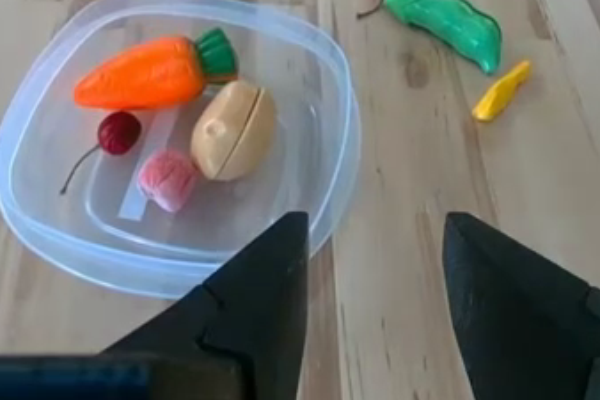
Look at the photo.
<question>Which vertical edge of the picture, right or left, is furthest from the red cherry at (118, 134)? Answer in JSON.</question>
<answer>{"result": "right"}</answer>
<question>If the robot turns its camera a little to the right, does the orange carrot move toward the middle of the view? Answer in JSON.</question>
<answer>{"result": "no"}</answer>
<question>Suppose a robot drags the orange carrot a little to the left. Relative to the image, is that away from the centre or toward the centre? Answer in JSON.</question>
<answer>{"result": "away from the centre"}</answer>
